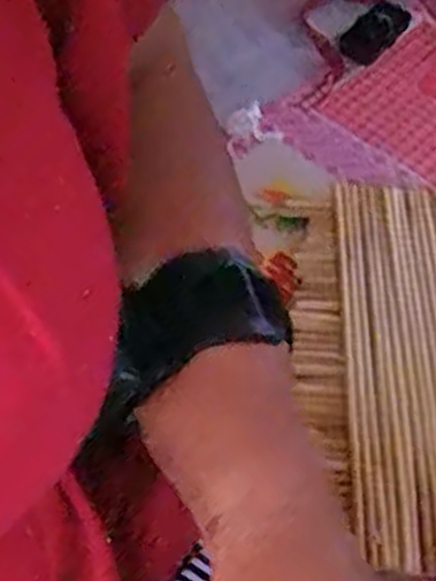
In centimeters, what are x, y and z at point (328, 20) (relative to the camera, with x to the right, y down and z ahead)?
(13.9, -33.9, 108.0)

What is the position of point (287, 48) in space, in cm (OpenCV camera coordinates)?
(8.6, -30.0, 106.8)

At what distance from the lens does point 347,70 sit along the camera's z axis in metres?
1.04

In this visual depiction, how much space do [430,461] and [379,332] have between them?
14.7 centimetres

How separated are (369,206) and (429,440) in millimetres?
274

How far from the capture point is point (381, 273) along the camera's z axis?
2.841ft

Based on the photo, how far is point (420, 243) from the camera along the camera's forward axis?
0.89 m

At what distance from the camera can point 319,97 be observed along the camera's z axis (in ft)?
3.37

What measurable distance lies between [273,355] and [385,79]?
2.769 feet

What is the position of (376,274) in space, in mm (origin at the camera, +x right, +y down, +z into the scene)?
(159, -16, 864)

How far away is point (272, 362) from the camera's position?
0.897 ft

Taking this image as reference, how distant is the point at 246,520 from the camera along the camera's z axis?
0.808ft

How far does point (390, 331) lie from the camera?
2.730 ft

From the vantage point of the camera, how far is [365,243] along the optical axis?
889mm

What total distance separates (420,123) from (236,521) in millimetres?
846

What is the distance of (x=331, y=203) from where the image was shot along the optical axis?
0.93m
